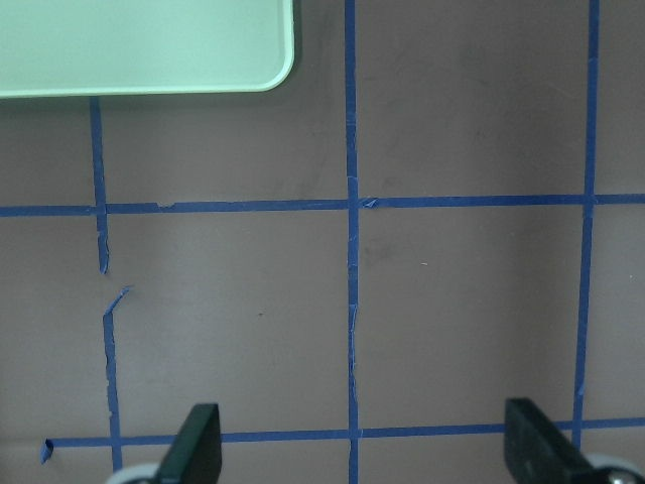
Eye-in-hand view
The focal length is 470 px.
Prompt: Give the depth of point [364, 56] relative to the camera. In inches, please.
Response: ~17.6 inches

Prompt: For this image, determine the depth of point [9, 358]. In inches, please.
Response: ~18.6 inches

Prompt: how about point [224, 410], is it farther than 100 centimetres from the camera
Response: no

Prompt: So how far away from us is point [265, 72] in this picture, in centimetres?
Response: ~44.3 centimetres

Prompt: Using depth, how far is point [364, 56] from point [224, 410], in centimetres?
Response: ~38.3 centimetres

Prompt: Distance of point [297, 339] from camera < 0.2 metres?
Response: no

